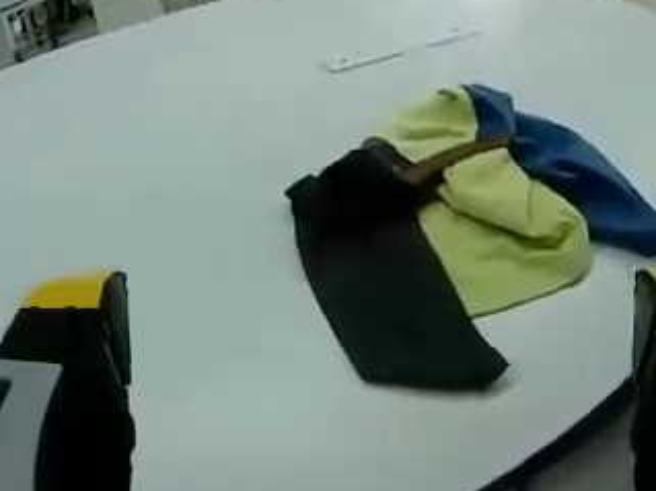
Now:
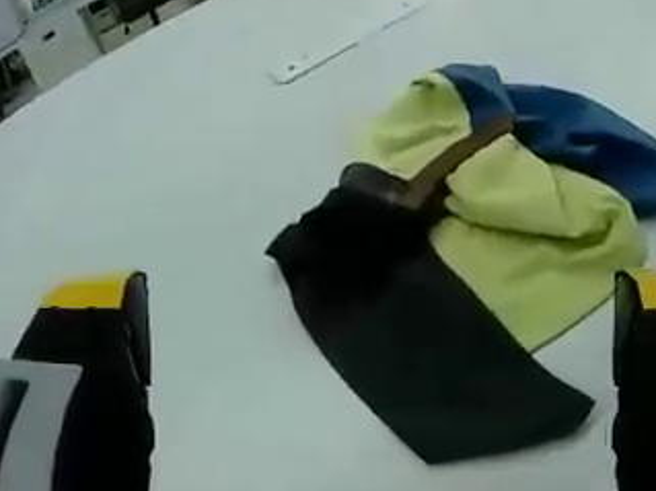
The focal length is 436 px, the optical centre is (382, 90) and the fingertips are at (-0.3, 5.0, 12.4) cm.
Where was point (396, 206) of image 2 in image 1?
[399, 178]
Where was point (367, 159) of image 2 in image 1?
[385, 137]
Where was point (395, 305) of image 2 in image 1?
[378, 257]
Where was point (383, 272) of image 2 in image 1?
[375, 229]
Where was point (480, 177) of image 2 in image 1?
[471, 175]
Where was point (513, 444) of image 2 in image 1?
[441, 384]
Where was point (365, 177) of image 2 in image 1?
[380, 149]
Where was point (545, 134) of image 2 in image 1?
[533, 155]
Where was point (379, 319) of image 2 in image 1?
[361, 263]
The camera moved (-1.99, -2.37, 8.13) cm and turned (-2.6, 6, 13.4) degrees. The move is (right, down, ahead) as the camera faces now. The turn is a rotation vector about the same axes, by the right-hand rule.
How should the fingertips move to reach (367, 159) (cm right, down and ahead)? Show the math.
In image 1: (385, 137)
Lens distortion: small
Corrected for the turn = (385, 137) rotated by (2.6, -6, -13.4) degrees = (348, 121)
Disparity in y = 121 - 159 = -38 px
Pixels from centre = 121 - 90 = 31 px
Depth = (focal length * move down - pixels from centre * move ahead) / disparity = (436 * (-2.37) - 31 * 8.13) / (-38) = (-1033.32 - 252.03) / (-38) = -1285.35 / (-38) = 33.8 cm
Right of the camera = (x - centre x) * depth / focal length = (367 - 382) * 33.8 / 436 = -1.2 cm
Down from the camera = (y - centre y) * depth / focal length = (159 - 90) * 33.8 / 436 = 5.3 cm
Offset = (right, down, depth) - fingertips = (-1.2, 5.3, 33.8) - (-0.3, 5.0, 12.4) = (-0.9, 0.3, 21.4) cm
Between the fingers? no
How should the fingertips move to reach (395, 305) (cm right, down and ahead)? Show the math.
In image 1: (378, 257)
Lens distortion: too large to triangulate
Depth by eye ~ 27.4 cm
Right of the camera ~ 0.9 cm
Down from the camera ~ 14.8 cm
Offset = (right, down, depth) - fingertips = (0.9, 14.8, 27.4) - (-0.3, 5.0, 12.4) = (1.2, 9.8, 15.0) cm
Between the fingers? no
